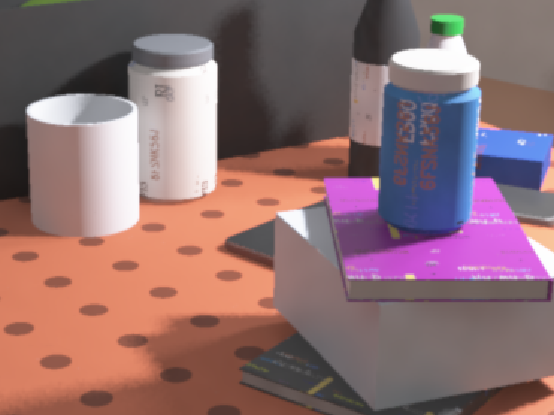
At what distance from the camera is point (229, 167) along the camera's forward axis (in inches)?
49.45

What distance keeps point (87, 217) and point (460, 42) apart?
385 mm

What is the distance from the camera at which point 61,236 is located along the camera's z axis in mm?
1085

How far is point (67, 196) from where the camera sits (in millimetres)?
1071

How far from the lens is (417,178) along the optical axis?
824mm

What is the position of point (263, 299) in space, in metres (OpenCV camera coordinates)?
(-0.010, 0.069, 0.978)

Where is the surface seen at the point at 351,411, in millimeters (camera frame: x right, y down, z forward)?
(46, 126, 809)

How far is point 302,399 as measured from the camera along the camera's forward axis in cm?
83.0

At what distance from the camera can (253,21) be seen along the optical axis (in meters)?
1.248

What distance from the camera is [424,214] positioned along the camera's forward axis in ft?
2.729

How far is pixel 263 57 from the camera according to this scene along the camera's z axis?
126.7cm

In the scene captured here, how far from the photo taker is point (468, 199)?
84.2cm

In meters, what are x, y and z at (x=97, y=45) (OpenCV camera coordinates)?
(-0.160, -0.145, 1.165)
